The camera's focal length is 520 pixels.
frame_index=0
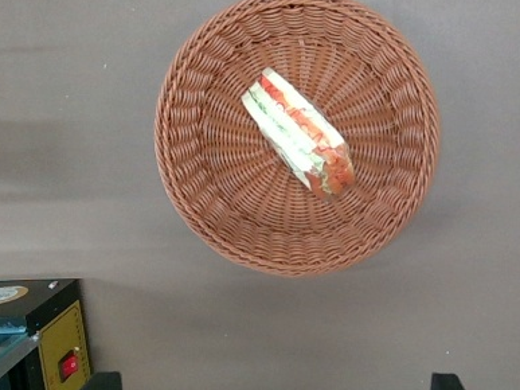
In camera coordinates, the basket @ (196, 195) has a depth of 0.580 m.
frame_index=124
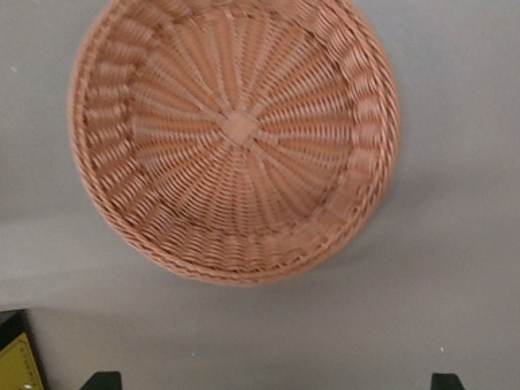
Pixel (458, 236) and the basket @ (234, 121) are 0.254 m apart.
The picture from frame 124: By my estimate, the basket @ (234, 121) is 0.511 m from the camera.
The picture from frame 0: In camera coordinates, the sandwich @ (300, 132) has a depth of 0.480 m.
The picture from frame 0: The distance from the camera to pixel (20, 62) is 0.617 m.
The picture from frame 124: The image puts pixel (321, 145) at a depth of 0.503 m.
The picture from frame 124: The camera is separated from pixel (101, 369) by 0.602 m.
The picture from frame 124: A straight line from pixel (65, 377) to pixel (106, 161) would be 0.271 m long.
